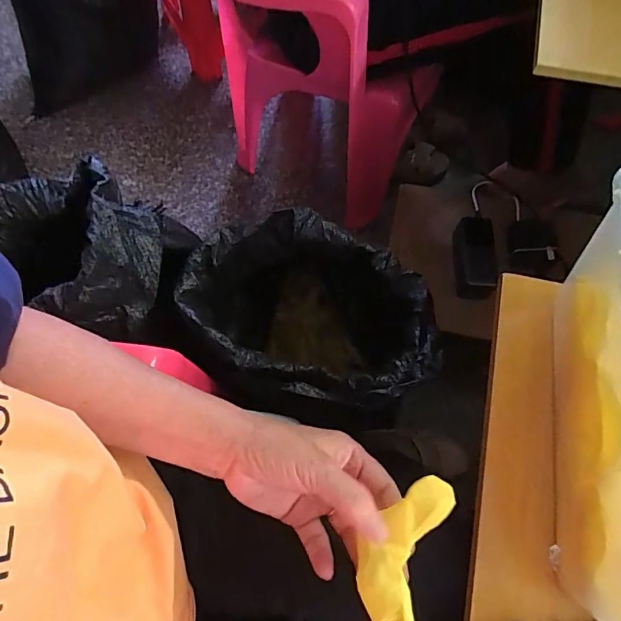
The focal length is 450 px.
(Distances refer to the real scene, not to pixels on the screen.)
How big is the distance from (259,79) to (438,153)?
47.5cm

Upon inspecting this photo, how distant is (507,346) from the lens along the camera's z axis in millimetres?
405

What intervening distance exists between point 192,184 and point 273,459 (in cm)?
90.8

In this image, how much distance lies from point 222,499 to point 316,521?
6.66 inches

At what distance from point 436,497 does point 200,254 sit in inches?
14.50

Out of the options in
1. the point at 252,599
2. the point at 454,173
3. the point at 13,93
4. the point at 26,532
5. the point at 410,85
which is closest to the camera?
the point at 26,532

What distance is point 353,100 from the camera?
740mm

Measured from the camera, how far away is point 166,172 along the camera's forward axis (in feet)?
3.602

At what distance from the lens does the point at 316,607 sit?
393mm

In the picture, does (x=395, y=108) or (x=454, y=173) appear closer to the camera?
(x=395, y=108)

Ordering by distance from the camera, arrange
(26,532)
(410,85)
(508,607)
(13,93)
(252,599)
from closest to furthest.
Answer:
1. (26,532)
2. (508,607)
3. (252,599)
4. (410,85)
5. (13,93)

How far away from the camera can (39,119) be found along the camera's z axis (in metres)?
1.155

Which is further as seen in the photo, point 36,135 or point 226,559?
point 36,135

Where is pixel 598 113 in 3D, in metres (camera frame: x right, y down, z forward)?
(0.480, -0.328, 0.749)

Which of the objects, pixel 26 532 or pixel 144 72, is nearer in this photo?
pixel 26 532

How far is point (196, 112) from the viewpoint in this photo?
1.192 metres

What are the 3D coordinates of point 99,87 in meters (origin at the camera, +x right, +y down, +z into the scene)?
(-0.594, -0.628, 1.261)

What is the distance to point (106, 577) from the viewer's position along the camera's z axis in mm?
264

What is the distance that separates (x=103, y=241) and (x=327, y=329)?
0.505m

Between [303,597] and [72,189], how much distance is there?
482mm

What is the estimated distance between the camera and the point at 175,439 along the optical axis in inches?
12.53

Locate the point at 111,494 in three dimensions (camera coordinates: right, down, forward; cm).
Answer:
(-12.2, 11.3, 27.7)

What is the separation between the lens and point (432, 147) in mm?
1071
